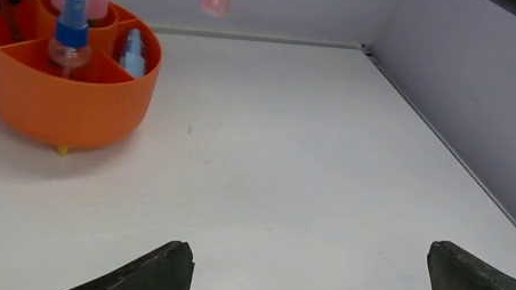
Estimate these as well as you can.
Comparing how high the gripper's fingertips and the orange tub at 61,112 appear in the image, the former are lower.
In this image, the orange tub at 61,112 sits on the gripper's left.
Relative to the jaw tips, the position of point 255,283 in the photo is lower.
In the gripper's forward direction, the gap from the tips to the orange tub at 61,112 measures 8.5in.
